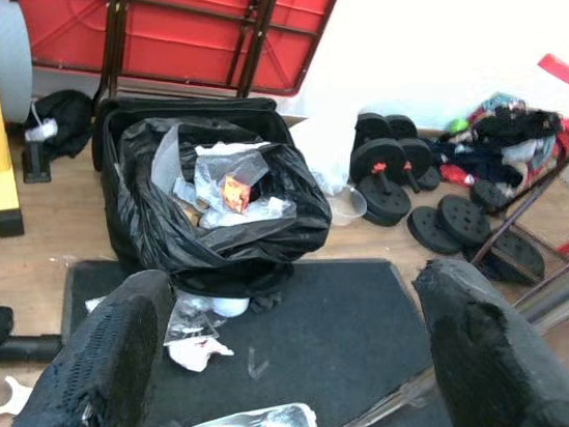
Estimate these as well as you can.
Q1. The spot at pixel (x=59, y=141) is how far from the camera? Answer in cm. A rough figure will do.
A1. 115cm

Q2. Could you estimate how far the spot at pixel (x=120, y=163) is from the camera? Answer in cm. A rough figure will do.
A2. 85cm

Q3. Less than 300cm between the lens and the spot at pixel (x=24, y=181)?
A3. yes

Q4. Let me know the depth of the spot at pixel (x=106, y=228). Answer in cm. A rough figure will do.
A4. 105cm

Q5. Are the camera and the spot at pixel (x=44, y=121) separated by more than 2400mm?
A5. no

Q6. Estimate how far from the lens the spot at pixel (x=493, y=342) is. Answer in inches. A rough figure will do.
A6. 3in

